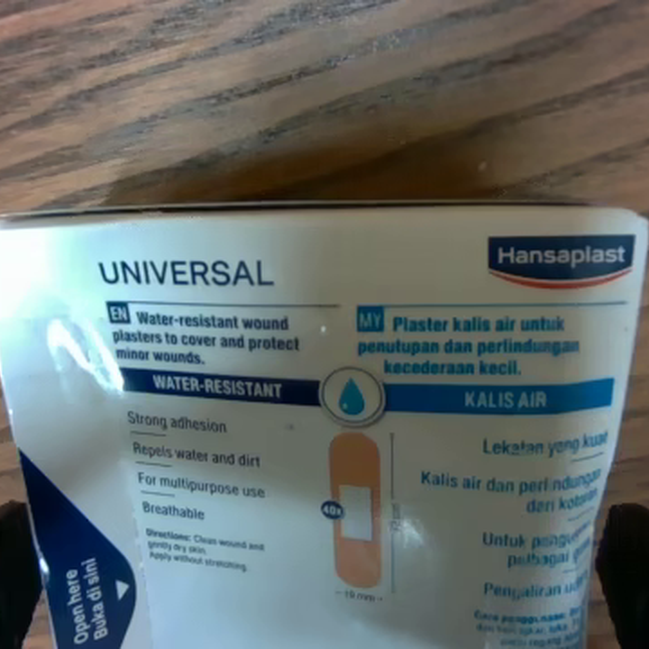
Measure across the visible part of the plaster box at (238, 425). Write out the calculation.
Real size: about 7.8 cm
Endpoints: (11, 425), (619, 425)
Size in the image = 619 - 11 = 608 px
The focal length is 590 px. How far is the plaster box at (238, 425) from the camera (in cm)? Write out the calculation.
Distance = focal length * real size / size in the image = 590 * 7.8 / 608 = 7.6 cm
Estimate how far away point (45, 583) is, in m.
0.084
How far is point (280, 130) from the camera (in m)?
0.101
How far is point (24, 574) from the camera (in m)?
0.090
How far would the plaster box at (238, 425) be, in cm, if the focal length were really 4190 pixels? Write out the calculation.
Distance = focal length * real size / size in the image = 4190 * 7.8 / 608 = 53.8 cm
